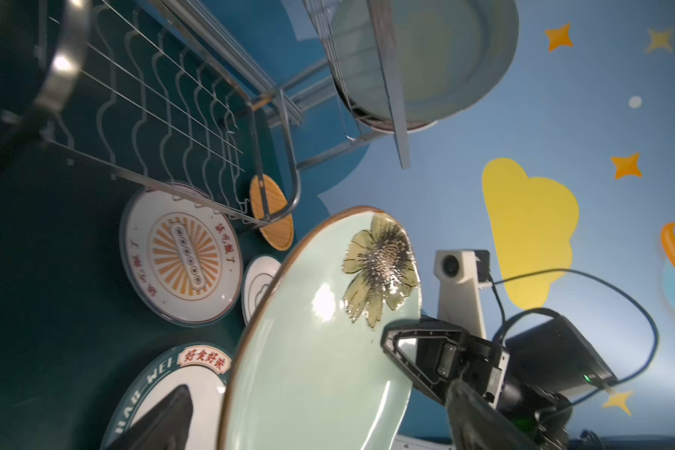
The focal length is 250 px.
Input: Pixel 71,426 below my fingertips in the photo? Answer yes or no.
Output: yes
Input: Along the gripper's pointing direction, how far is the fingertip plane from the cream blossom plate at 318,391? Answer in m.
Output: 0.041
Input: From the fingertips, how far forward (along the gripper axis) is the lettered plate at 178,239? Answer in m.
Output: 0.263
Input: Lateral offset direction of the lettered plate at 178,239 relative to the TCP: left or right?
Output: left
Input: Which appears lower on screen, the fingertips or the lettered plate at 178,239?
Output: the fingertips
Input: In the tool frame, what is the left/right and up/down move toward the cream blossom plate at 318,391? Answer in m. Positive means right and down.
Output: (0.001, 0.053)
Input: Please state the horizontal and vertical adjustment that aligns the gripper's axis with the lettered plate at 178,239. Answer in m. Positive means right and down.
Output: (-0.193, 0.059)
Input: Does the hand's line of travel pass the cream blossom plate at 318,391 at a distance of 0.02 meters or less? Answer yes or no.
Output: no
